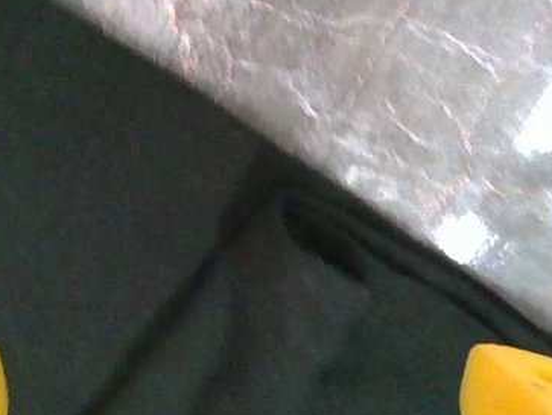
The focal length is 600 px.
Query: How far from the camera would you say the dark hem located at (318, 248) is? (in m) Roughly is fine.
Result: The dark hem located at (318, 248) lies at roughly 0.16 metres from the camera.
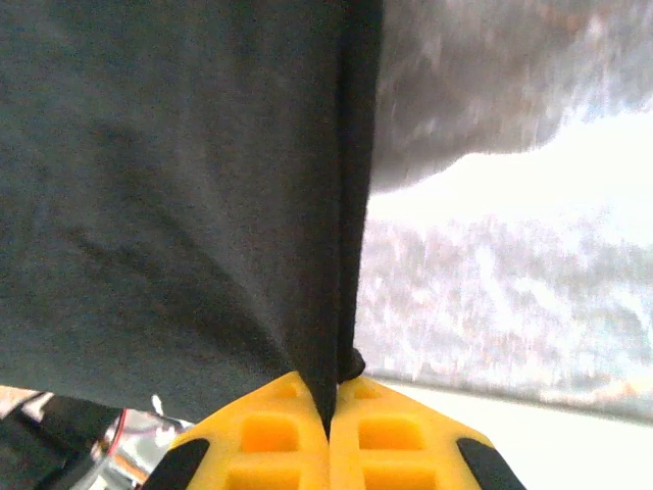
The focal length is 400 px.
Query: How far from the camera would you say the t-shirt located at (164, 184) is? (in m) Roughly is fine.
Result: The t-shirt located at (164, 184) lies at roughly 0.16 metres from the camera.
